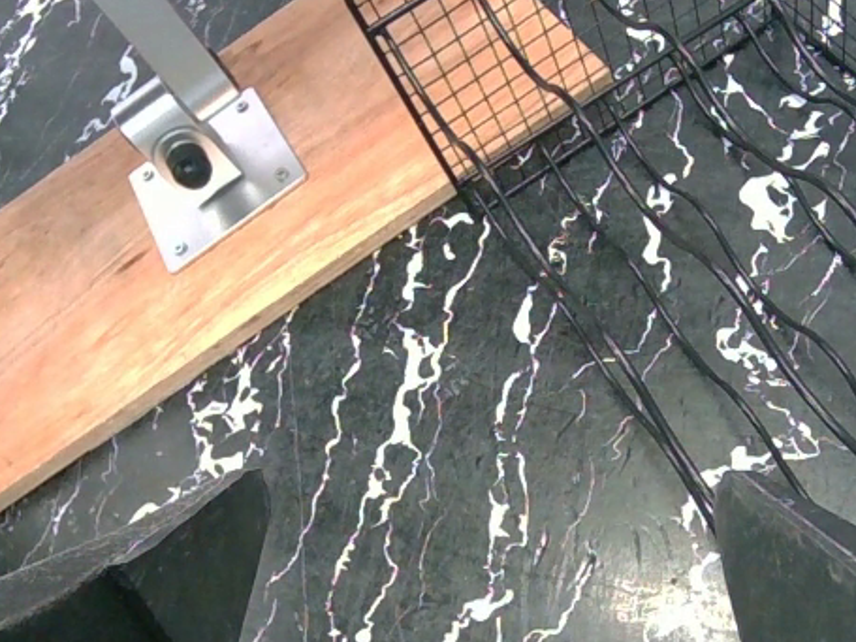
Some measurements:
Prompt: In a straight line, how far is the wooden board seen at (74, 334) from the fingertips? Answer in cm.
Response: 42.4 cm

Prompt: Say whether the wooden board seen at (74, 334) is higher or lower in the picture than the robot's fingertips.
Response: higher

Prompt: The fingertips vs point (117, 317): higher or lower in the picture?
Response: lower

